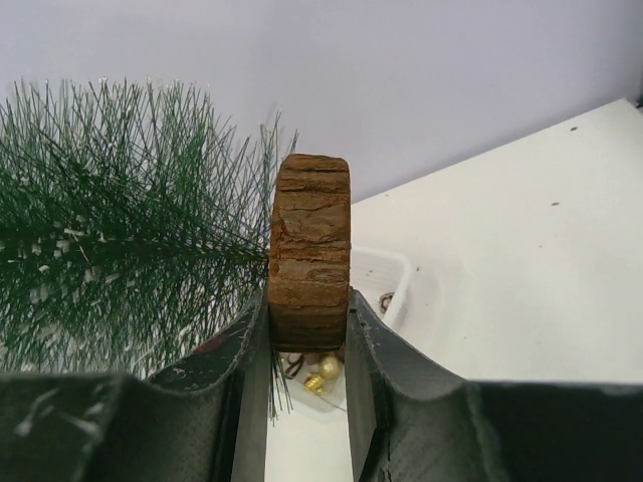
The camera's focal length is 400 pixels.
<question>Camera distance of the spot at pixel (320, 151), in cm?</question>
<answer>77.9 cm</answer>
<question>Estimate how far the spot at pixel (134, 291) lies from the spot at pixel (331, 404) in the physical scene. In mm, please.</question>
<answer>502 mm</answer>
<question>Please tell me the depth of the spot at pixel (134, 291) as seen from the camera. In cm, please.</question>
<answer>16.2 cm</answer>
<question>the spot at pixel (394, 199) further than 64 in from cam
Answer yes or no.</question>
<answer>no</answer>
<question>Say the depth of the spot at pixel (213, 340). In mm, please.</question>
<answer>93 mm</answer>
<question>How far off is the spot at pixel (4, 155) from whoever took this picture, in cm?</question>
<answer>15.1 cm</answer>
